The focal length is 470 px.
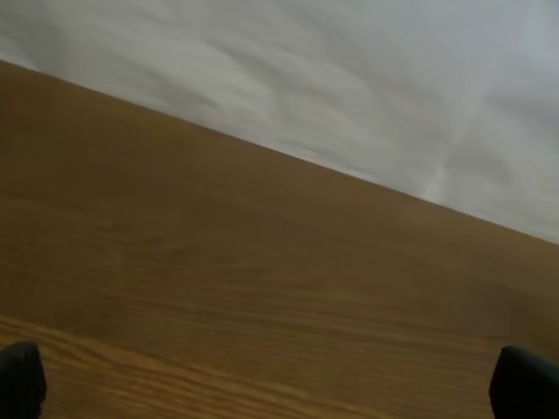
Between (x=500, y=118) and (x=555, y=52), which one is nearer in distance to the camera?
(x=555, y=52)

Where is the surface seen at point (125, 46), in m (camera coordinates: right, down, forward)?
(-0.200, -0.212, 0.592)

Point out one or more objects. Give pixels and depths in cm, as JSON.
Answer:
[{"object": "pale wall", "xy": [315, 43], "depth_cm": 58.7}]

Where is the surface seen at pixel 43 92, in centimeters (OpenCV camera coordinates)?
(-29.4, -14.6, 56.5)

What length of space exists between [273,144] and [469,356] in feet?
1.224

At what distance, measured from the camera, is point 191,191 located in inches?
19.32

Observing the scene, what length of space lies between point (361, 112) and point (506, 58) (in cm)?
18.9

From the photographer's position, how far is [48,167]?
1.429ft

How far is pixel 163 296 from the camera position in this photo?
34.9 cm

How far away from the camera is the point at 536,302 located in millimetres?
551

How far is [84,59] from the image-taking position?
1.974ft

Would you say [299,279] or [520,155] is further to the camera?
[520,155]

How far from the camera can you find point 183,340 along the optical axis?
12.60 inches

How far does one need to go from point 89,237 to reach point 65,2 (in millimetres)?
358

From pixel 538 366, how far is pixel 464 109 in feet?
1.971

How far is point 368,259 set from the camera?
50.1 centimetres

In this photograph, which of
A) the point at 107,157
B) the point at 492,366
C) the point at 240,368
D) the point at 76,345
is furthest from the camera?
the point at 107,157

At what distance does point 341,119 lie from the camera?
0.639 meters
